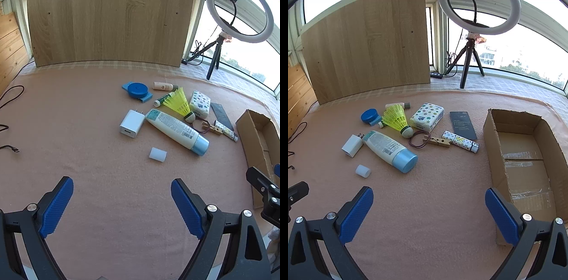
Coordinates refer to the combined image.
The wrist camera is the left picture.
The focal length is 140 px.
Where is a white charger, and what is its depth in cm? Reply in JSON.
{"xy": [132, 123], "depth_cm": 26.2}
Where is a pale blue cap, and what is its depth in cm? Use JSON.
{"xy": [200, 146], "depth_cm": 23.9}
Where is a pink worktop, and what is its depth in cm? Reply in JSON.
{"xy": [76, 120], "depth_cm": 28.8}
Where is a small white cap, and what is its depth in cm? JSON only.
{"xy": [158, 154], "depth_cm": 24.4}
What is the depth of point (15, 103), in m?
0.315
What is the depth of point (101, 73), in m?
0.386
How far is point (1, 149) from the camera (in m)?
0.240
